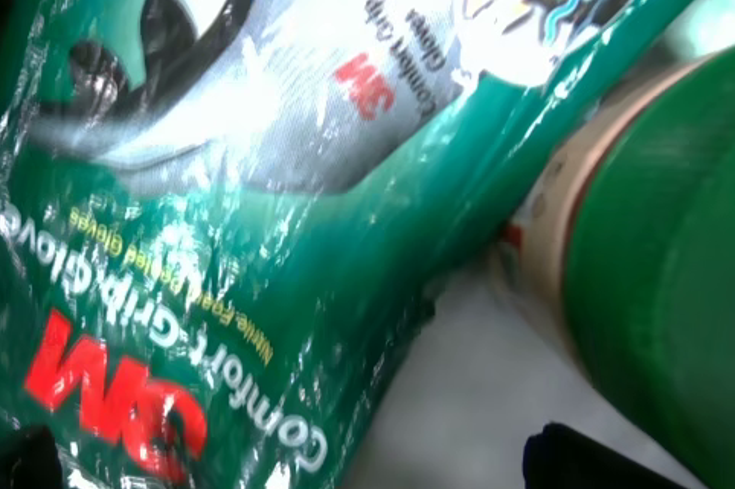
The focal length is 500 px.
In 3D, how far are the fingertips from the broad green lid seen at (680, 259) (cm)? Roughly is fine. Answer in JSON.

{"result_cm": 7}

